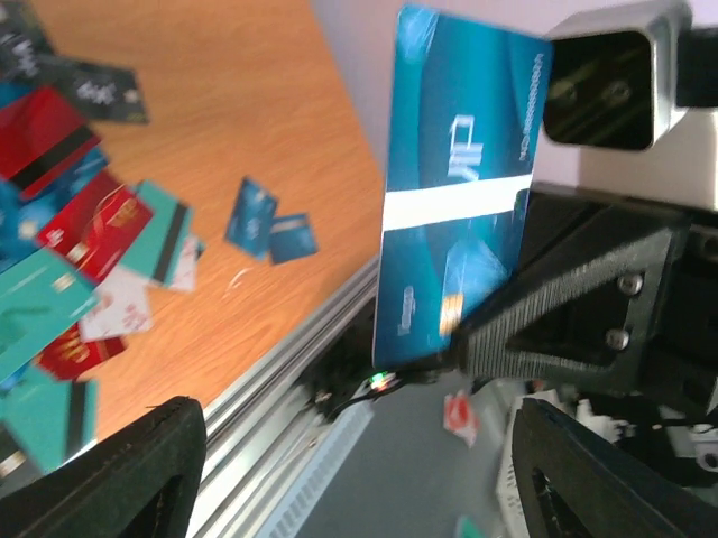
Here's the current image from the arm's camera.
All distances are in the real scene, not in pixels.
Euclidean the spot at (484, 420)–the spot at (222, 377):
58.4 cm
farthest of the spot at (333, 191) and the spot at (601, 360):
the spot at (333, 191)
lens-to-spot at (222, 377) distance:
41.3 cm
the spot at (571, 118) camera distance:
16.0 cm
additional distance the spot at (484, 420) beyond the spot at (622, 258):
69.0 cm
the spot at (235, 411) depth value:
41.5 cm
